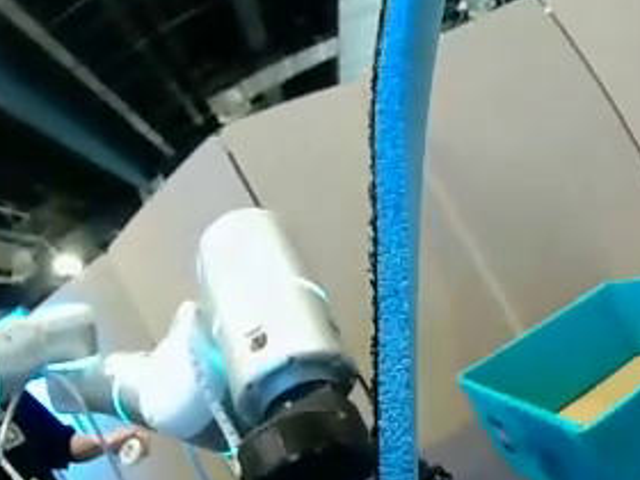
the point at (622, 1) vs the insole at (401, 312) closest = the insole at (401, 312)
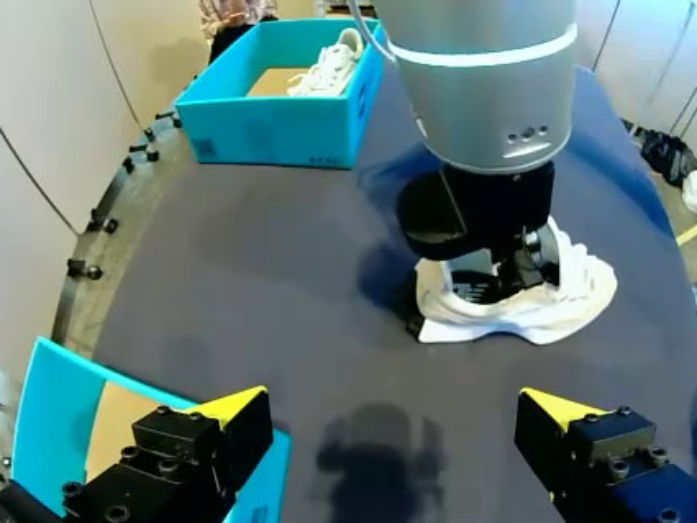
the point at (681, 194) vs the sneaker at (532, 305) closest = the sneaker at (532, 305)
